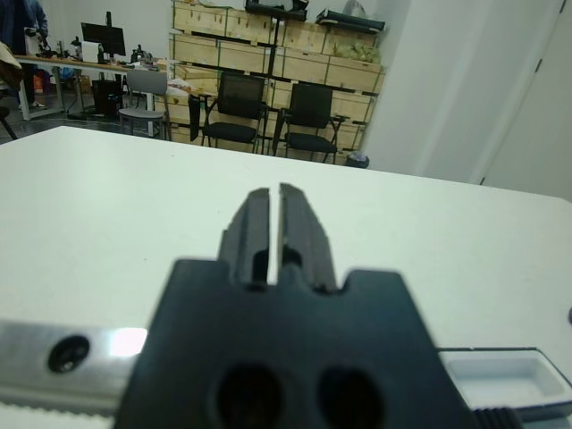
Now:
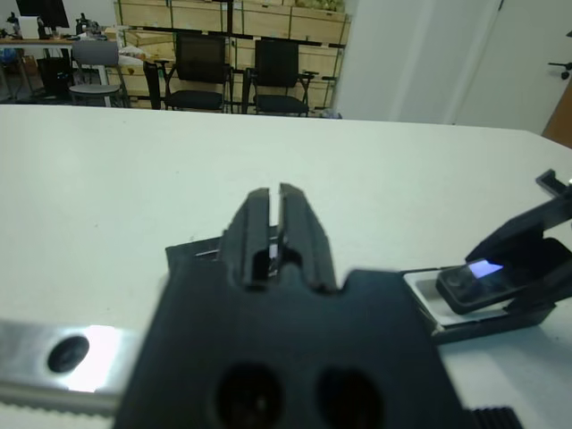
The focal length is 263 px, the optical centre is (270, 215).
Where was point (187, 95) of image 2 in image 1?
[223, 126]
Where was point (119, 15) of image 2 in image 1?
[172, 51]
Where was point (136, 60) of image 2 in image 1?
[182, 92]
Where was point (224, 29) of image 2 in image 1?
[265, 71]
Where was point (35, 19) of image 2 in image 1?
[96, 45]
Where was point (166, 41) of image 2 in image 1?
[211, 77]
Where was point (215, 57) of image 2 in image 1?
[254, 95]
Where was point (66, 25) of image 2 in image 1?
[123, 53]
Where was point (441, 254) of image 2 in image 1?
[472, 330]
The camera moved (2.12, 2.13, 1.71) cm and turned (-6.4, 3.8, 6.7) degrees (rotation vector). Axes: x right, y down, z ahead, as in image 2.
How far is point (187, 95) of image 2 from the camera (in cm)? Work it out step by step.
Match in image 1: (223, 126)
Lens distortion: small
Corrected for the turn = (223, 126) rotated by (6.4, -3.8, -6.7) degrees = (190, 98)
Shift in x = 190 − 187 = 3 px, too small to triangulate
Depth ≈ 215.5 cm
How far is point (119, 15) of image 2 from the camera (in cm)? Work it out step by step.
Match in image 1: (172, 51)
Lens distortion: small
Corrected for the turn = (172, 51) rotated by (6.4, -3.8, -6.7) degrees = (120, 16)
Shift in x = 120 − 119 = 1 px, too small to triangulate
Depth ≈ 253.3 cm
